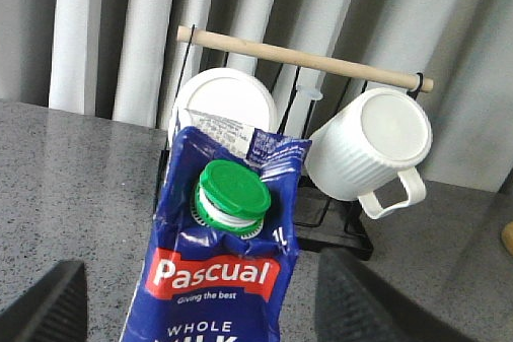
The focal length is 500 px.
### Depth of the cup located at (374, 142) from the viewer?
16.5 inches

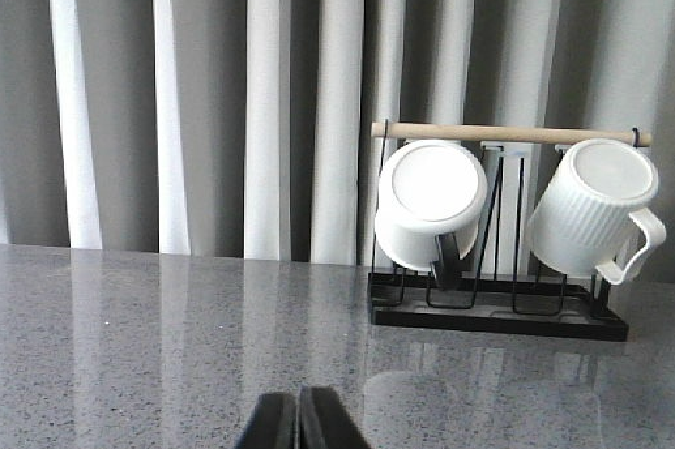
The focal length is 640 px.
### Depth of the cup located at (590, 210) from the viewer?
20.3 inches

